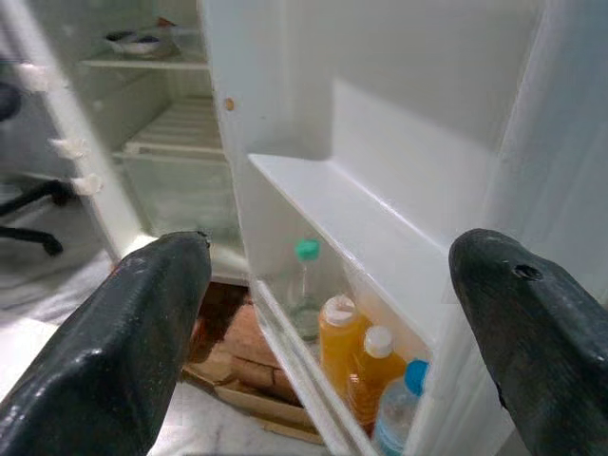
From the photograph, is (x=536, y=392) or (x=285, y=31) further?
(x=285, y=31)

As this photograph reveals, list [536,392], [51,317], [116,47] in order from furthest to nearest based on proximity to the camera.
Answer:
1. [51,317]
2. [116,47]
3. [536,392]

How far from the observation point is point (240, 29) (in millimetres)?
379

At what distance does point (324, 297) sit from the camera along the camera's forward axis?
20.63 inches

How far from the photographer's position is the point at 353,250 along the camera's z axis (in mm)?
315

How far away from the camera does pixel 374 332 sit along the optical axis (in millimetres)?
404

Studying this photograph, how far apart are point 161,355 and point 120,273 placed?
0.017 meters

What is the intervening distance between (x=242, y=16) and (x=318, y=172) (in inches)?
6.67

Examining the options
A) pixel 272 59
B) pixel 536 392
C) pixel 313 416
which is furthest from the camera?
pixel 313 416

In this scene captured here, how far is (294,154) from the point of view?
45.0 cm

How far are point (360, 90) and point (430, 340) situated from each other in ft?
0.726

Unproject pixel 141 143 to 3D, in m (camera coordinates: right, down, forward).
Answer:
(-0.321, -0.166, 0.755)

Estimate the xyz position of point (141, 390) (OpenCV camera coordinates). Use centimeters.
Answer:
(-2.7, 2.7, 6.4)

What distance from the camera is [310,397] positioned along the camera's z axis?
533mm

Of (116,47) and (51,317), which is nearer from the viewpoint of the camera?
(116,47)

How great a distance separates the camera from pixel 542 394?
0.066 m

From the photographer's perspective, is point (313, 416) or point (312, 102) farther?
point (313, 416)

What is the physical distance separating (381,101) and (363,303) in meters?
0.229

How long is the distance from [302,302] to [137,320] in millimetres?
532

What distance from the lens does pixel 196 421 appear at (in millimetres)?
818

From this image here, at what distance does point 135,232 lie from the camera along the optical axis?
84.1cm

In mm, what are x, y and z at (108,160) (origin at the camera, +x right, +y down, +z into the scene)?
(-374, -131, 735)

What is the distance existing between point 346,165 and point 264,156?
0.349 ft
